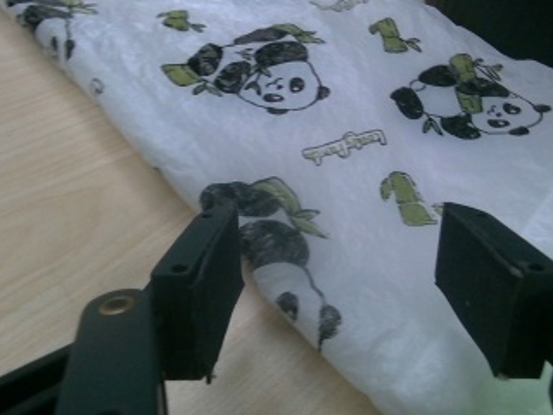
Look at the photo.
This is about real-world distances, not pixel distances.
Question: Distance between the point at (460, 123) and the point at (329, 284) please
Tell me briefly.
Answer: That's roughly 12.0cm.

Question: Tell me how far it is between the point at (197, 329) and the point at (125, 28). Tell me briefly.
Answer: Around 17.8cm, point to point.

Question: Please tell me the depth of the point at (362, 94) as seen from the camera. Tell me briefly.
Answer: About 18.5cm from the camera.

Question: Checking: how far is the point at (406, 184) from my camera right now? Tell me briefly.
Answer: 16.4cm.

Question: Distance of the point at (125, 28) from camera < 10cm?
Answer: no

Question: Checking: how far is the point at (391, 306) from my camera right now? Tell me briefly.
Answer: Looks like 11.9cm.

